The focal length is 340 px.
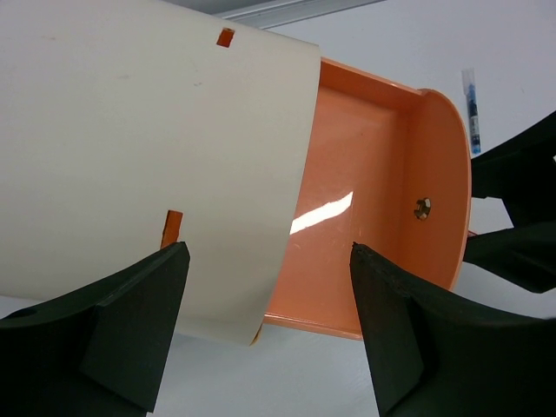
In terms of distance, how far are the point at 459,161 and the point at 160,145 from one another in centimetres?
17.8

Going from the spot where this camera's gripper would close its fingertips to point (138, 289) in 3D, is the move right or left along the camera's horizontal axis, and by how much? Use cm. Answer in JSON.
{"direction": "left", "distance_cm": 3.6}

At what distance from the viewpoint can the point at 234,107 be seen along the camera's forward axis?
17.1 cm

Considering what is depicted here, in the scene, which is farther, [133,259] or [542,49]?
[542,49]

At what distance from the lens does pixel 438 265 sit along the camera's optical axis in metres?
0.210

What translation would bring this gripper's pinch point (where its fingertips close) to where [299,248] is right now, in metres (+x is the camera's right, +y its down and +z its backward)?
(0.019, 0.009, -0.088)

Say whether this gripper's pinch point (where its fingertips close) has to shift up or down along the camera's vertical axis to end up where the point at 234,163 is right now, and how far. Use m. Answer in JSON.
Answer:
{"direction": "up", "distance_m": 0.040}

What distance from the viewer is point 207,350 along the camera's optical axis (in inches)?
14.89

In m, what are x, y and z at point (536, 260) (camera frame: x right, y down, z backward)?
(0.171, 0.034, -0.225)

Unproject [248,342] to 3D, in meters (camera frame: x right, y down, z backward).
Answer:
(-0.020, 0.081, -0.206)

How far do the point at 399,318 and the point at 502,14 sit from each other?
2.321ft

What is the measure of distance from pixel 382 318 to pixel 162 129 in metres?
0.127

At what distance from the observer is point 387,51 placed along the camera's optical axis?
0.514m

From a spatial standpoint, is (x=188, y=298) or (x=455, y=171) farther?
(x=455, y=171)

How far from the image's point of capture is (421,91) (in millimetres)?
264

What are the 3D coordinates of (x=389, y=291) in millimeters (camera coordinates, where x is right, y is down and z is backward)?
(31, 23, -96)

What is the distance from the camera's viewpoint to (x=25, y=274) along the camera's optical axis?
0.556 feet

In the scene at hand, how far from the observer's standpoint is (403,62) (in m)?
0.516

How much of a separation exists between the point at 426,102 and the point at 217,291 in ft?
0.690

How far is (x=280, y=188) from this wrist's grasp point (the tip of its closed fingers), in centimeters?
3.5

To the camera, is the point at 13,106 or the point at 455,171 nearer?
the point at 13,106

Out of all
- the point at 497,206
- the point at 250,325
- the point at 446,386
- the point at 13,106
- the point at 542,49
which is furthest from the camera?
the point at 542,49

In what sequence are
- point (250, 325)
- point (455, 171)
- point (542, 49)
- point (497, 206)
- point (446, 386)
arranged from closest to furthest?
point (446, 386) < point (250, 325) < point (455, 171) < point (497, 206) < point (542, 49)

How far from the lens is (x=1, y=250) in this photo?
0.533 ft

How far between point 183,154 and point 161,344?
0.086 m

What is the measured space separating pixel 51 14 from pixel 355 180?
208 millimetres

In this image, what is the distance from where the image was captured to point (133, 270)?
0.354 ft
